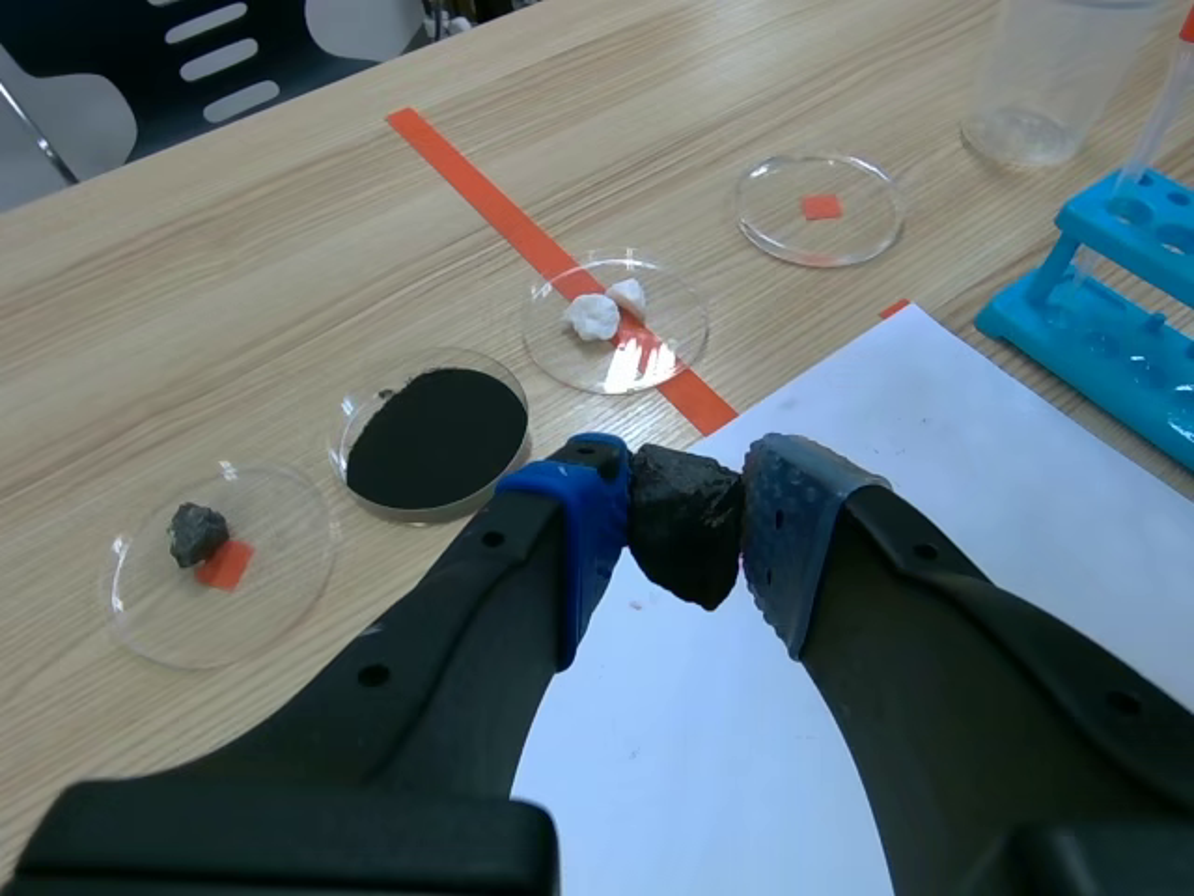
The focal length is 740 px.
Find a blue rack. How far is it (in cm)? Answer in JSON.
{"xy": [1112, 350], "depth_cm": 32.8}
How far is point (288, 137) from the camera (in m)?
0.46
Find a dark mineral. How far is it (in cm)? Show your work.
Position in the image: (685, 499)
Edges: (679, 596), (689, 454)
Span in pixels = √((689 - 679)² + (596 - 454)²) = 142 px
Actual span ≈ 2.9 cm
Depth = focal length × actual span / span in pixels = 740 × 2.9 / 142 = 15.1 cm
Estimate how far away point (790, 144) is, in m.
0.44
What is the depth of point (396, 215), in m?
0.42
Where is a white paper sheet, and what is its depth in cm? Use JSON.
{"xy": [685, 760], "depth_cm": 25.1}
